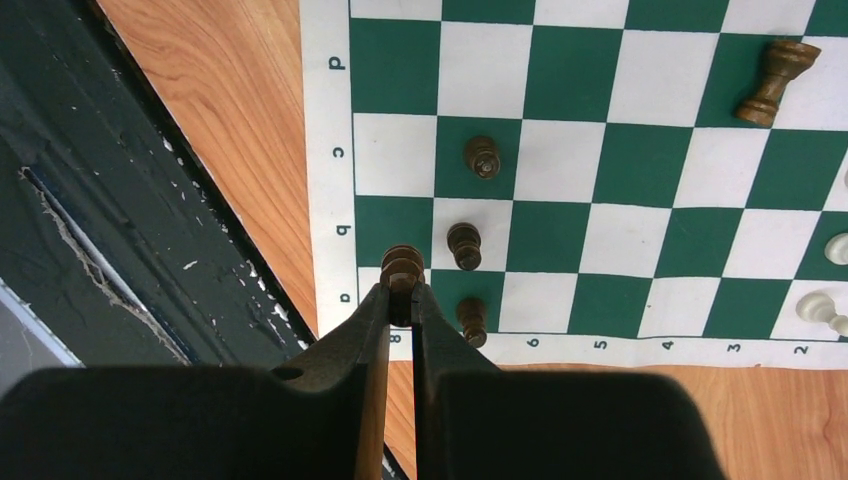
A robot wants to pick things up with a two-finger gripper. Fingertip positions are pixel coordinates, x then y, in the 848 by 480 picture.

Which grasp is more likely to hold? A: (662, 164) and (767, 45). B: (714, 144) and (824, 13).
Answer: B

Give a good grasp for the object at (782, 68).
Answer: [[723, 70], [802, 96]]

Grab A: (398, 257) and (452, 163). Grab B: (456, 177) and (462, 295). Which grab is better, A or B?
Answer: B

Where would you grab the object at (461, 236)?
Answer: [[426, 247], [501, 230]]

